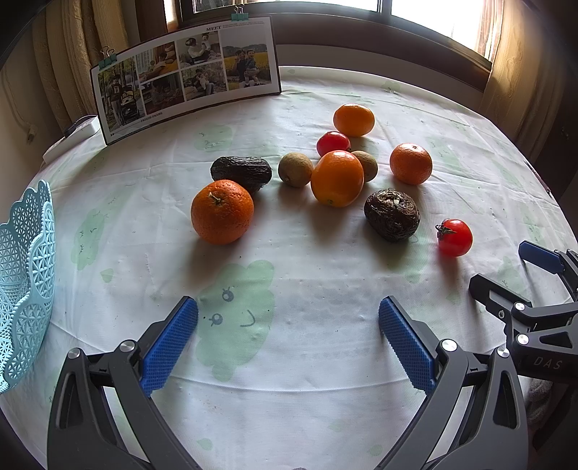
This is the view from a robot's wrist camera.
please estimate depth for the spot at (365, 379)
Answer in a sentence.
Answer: The camera is 9.0cm from the spot at (365, 379).
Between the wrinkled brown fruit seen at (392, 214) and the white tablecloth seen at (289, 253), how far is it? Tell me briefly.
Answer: Estimated: 6.8cm.
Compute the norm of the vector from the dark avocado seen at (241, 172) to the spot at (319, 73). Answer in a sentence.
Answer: I get 34.4cm.
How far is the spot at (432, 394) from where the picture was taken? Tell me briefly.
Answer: 4.3cm, roughly.
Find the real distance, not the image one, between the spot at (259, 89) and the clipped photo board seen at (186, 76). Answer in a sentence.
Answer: I get 11.6cm.
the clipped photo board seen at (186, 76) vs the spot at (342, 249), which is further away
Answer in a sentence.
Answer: The clipped photo board seen at (186, 76) is farther.
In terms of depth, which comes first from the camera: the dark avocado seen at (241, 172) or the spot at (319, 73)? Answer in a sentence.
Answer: The dark avocado seen at (241, 172) is nearer.
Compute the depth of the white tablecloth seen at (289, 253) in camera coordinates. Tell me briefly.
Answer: Roughly 13.2cm from the viewpoint.
